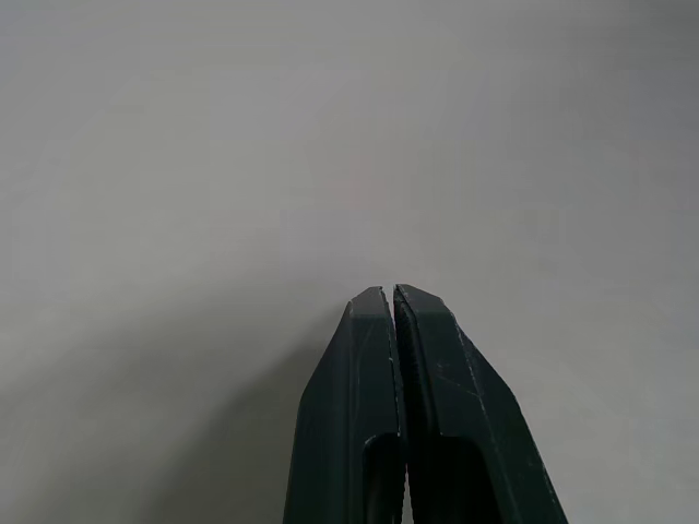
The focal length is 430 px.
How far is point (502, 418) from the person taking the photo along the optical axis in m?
0.061

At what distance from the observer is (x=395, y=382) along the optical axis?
0.210 ft

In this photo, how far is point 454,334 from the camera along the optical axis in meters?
0.072

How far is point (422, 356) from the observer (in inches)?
2.69

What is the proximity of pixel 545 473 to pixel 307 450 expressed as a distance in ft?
0.104

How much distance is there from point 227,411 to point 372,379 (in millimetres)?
41

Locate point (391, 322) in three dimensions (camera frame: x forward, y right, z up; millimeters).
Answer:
(76, 7, -10)

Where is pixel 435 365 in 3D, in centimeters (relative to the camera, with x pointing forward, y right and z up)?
(6.7, 1.3, -1.6)

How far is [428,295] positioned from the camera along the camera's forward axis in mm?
85

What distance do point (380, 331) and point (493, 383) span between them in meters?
0.020

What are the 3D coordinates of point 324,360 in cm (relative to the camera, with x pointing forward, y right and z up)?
(7.0, -0.4, -1.6)

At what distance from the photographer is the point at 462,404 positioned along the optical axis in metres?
0.062

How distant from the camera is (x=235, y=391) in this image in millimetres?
92

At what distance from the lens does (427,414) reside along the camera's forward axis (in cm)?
6.1

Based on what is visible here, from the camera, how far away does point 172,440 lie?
0.086m
